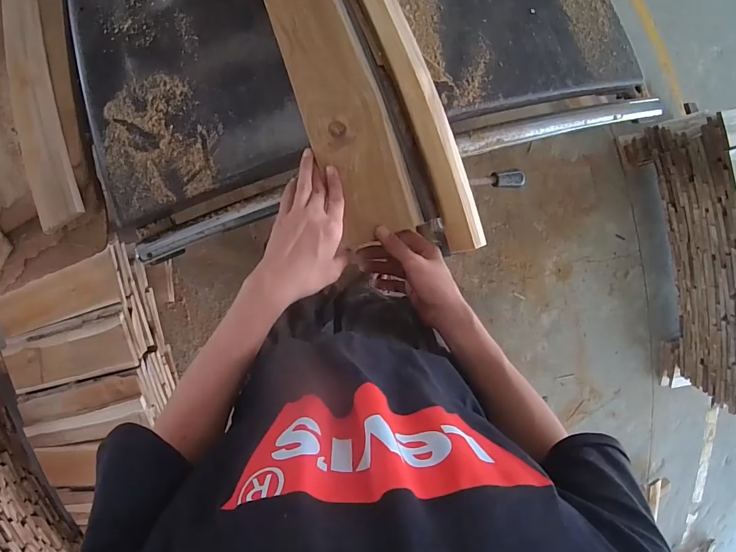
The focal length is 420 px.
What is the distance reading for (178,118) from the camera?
1.637ft

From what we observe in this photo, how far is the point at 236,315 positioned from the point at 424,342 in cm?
22.4

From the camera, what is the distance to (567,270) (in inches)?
57.29

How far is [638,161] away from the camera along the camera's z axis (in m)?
1.34

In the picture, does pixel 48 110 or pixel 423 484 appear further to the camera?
pixel 48 110

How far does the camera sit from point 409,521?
0.629 feet

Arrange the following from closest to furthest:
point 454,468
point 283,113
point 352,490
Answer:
point 352,490
point 454,468
point 283,113

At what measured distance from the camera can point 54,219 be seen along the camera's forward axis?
48.1 cm

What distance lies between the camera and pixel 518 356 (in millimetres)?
1492

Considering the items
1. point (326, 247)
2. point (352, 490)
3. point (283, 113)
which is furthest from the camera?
point (283, 113)

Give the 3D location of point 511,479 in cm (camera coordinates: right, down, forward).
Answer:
(9.4, 12.6, 23.3)

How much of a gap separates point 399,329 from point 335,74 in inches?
13.02

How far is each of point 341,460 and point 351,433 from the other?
0.03 meters

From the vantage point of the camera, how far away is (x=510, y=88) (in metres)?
0.54

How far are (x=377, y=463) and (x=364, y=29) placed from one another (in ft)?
1.65

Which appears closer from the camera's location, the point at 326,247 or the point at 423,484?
the point at 423,484

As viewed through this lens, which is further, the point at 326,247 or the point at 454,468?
the point at 326,247

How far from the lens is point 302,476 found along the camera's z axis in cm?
22.1

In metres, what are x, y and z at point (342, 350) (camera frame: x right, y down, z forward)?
(-0.023, 0.067, 0.377)

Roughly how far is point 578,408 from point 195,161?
1625 mm

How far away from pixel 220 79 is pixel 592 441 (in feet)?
2.04

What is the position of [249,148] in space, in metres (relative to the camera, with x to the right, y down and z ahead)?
(-0.153, -0.170, 0.520)

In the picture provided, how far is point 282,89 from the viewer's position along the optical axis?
0.51m
